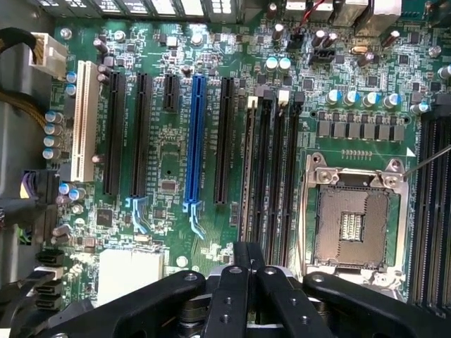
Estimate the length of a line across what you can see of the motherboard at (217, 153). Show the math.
Real size ≈ 27.2 cm
Endpoints: (44, 156), (419, 150)
Size in pixels = sqrt((419 - 44)^2 + (156 - 150)^2) = 375 px
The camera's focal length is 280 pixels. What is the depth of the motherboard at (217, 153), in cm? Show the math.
Distance from the camera = focal length * real size / size in pixels = 280 * 27.2 / 375 = 20.3 cm
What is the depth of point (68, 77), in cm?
20.1
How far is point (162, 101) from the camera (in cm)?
20.7
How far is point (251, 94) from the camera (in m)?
0.203
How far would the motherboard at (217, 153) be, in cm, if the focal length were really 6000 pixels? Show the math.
Distance from the camera = focal length * real size / size in pixels = 6000 * 27.2 / 375 = 435.2 cm
